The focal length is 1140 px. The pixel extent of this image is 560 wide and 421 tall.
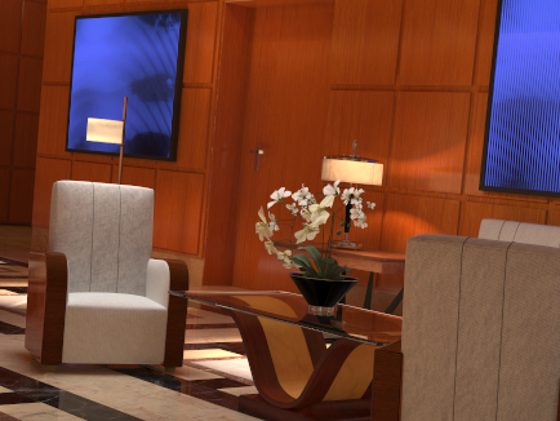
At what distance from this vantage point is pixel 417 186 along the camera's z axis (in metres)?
8.75

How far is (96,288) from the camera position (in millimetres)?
6335

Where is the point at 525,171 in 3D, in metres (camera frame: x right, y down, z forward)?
(1.71, -0.28, 7.89)

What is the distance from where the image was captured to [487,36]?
8.29m

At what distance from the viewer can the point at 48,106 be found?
517 inches

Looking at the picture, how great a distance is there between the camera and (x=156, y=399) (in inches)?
214

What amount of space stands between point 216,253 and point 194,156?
94 centimetres

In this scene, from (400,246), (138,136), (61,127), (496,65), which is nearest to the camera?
(496,65)

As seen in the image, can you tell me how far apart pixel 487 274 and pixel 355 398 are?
1.84 metres

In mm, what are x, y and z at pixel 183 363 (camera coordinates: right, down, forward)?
(-537, 862, 6487)

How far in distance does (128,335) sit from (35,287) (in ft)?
1.84

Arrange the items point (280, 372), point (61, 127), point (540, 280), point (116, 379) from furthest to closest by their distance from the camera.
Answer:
point (61, 127)
point (116, 379)
point (280, 372)
point (540, 280)

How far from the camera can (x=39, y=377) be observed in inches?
226

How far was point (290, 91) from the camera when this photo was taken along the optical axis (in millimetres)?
10530

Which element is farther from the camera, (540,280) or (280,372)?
(280,372)

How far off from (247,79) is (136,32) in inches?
56.1

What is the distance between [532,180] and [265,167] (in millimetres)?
3474

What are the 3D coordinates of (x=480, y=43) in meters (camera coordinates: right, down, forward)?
(1.47, -1.22, 8.34)

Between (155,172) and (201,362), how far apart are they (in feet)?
16.8

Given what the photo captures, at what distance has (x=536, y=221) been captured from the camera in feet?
25.8

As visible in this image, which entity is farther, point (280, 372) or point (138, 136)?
point (138, 136)

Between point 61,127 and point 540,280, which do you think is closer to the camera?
point 540,280

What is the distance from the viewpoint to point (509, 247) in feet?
11.4
